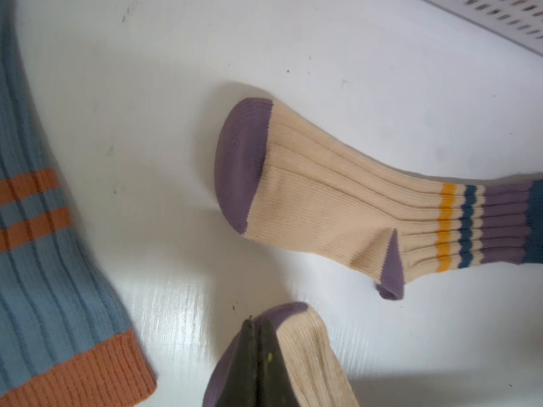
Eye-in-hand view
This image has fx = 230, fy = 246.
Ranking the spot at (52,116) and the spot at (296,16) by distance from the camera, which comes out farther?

the spot at (296,16)

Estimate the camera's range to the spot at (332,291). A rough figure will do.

approx. 7 inches

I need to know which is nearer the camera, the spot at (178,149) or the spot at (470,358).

the spot at (178,149)

